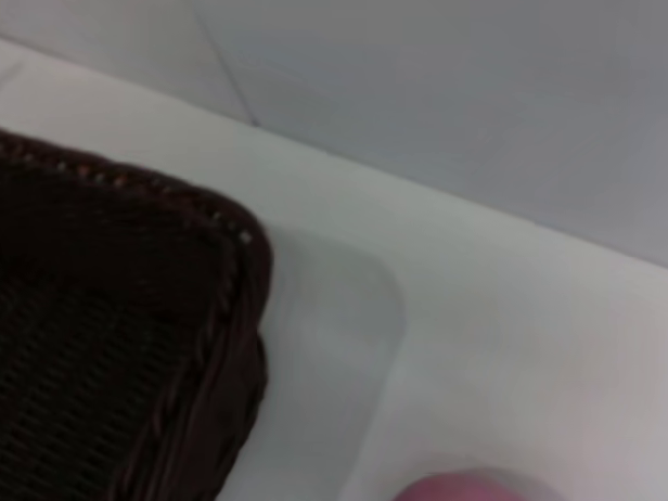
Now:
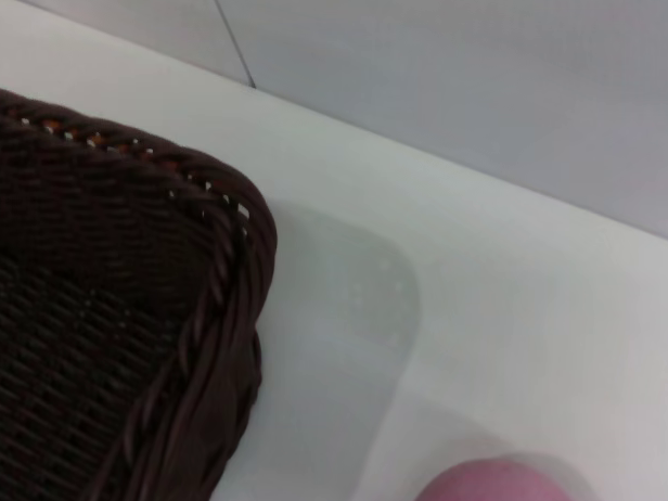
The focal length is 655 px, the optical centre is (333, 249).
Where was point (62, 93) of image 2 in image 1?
[86, 134]
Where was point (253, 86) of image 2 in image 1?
[255, 125]
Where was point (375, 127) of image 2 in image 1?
[363, 159]
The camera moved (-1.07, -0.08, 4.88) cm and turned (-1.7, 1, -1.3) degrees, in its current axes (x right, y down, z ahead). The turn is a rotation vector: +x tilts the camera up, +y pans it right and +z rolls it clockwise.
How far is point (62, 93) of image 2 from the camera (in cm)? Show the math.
Same point in image 1: (86, 134)
Lens distortion: small
Corrected for the turn = (86, 134) rotated by (1.7, -1, 1.3) degrees = (74, 107)
Shift in y = 107 − 93 = 14 px
Pixels from centre = 107 − 249 = -142 px
Depth = (focal length × move down − pixels from centre × move ahead) ÷ shift = (655 × (-0.08) − (-142) × 4.88) ÷ 14 = (-52.4 − (-692.96)) ÷ 14 = 640.56 ÷ 14 = 45.8 cm
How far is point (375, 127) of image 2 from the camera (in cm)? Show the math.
Same point in image 1: (363, 159)
Lens distortion: small
Corrected for the turn = (363, 159) rotated by (1.7, -1, 1.3) degrees = (354, 140)
Shift in x = 354 − 375 = -21 px
Pixels from centre = 354 − 333 = 21 px
Depth = (focal length × move right − pixels from centre × move ahead) ÷ shift = (655 × (-1.07) − 21 × 4.88) ÷ (-21) = (-700.85 − 102.48) ÷ (-21) = -803.33 ÷ (-21) = 38.3 cm
